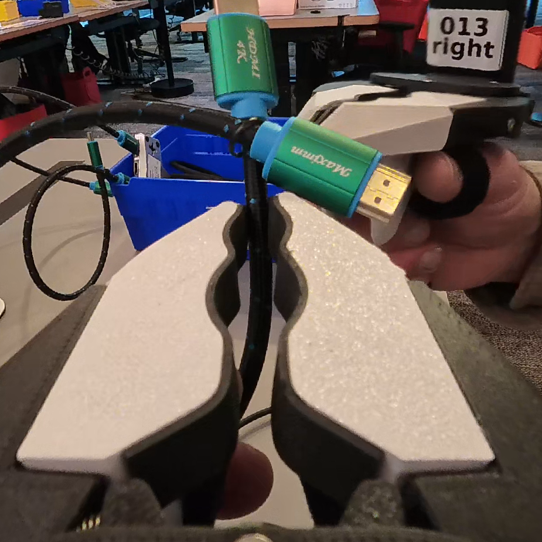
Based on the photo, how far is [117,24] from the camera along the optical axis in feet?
11.633

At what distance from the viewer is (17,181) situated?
757 mm

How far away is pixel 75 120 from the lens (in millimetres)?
131

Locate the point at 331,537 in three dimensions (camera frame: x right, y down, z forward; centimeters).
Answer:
(0.6, 2.9, 5.4)

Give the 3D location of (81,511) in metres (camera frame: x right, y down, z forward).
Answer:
(-0.024, 0.029, 0.060)

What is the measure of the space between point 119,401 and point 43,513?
1.7 centimetres

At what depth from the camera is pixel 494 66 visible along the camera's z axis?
241 mm

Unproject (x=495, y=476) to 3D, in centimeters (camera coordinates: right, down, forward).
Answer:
(2.9, 2.6, 6.4)

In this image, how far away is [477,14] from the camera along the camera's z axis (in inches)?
9.01

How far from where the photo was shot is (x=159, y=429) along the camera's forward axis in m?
0.068

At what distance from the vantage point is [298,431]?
0.235 feet

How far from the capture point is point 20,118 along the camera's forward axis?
2630 mm

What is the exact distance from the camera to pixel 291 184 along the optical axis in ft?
0.411
